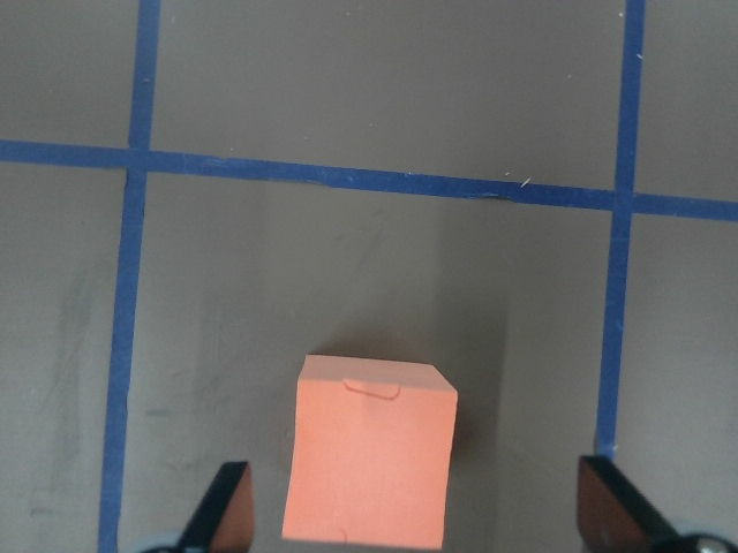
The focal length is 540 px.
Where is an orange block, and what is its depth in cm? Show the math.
Location: (375, 421)
Edges: (294, 445), (448, 461)
Span in the image = sqrt((448 - 294)**2 + (461 - 445)**2) = 155 px
True span ~ 5.8 cm
Depth = focal length * true span / span in the image = 540 * 5.8 / 155 = 20.2 cm
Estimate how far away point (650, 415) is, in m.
0.27
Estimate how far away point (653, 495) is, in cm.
26.8
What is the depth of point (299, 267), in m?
0.26
